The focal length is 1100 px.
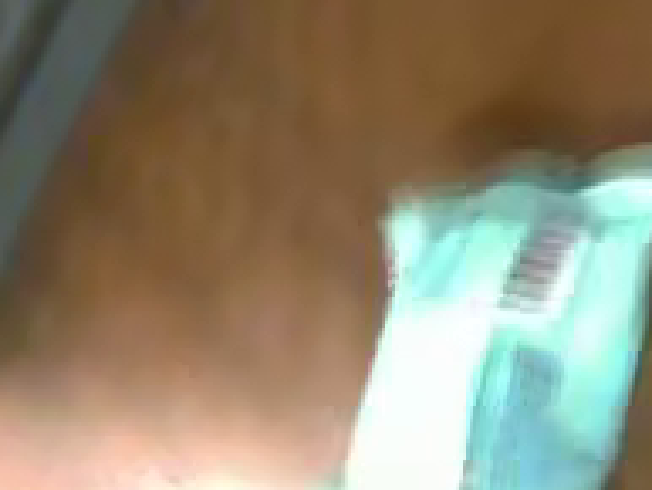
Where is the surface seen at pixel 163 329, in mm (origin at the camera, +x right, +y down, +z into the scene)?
(-55, 30, 426)

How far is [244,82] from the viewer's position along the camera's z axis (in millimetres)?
416

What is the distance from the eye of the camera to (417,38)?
1.159 feet

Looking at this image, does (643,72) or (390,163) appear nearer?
(643,72)

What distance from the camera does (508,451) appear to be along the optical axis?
10.00 inches

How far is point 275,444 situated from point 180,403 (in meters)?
0.053

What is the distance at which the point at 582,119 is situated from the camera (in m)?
0.297

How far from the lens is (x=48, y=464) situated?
465 millimetres

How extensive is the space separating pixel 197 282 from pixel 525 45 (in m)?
0.157

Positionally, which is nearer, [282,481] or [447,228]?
[447,228]

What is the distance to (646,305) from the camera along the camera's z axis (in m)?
0.267

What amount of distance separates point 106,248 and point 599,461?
25.3cm

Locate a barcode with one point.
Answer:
(538, 265)

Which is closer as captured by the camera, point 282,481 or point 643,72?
point 643,72

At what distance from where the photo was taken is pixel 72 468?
1.481ft

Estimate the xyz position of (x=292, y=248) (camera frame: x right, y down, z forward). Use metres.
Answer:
(-0.009, 0.001, 0.380)

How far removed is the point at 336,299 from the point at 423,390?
0.334ft

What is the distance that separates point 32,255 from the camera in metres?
0.505
